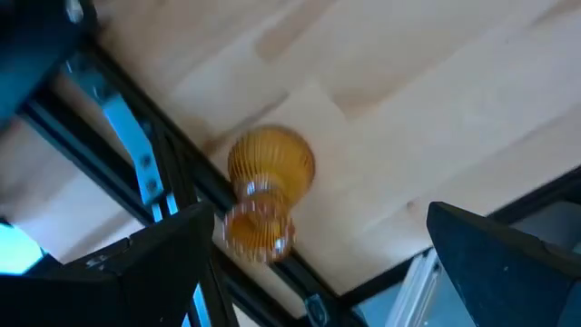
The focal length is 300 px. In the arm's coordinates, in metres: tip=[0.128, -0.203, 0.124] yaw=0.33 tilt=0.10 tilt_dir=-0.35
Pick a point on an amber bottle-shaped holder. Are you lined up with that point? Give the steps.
Amber bottle-shaped holder: pixel (270, 159)
Spot straight below the gripper: (292, 122)
Error right in the picture ≈ -0.018 m
Error up in the picture ≈ -0.022 m
Picture right, in the arm's axes = (cos(yaw), sin(yaw)) = (cos(0.33), sin(0.33)) = (0.946, 0.324)
Picture up, in the arm's axes = (-sin(yaw), cos(yaw)) = (-0.324, 0.946)
Move = error right · picture right + error up · picture up = -0.018 · (0.946, 0.324) + (-0.022) · (-0.324, 0.946) = (-0.010, -0.027) m
New position = tip + move = (0.128, -0.203) + (-0.010, -0.027) = (0.118, -0.230) m
Distance to move = √((-0.010)² + (-0.027)²) = 0.029 m
Lined up (within 0.02 m)? 0.029 ≥ 0.02, so no
